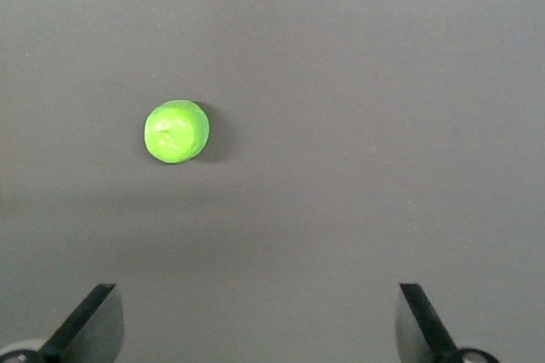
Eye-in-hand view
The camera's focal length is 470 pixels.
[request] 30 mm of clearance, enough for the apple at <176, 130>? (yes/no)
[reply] no
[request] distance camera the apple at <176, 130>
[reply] 53.5 cm
